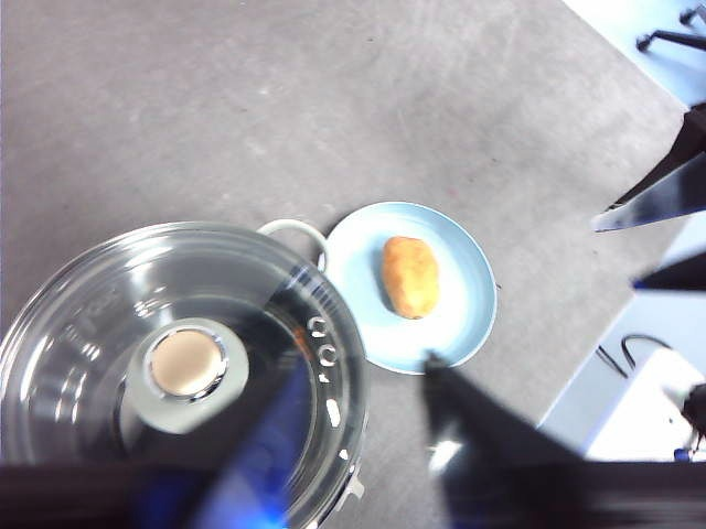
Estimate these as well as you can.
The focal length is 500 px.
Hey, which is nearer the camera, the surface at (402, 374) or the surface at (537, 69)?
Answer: surface at (402, 374)
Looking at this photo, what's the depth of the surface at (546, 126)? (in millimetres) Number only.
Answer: 723
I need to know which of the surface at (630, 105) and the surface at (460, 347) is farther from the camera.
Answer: surface at (630, 105)
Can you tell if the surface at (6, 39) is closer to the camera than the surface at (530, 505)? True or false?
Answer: False.
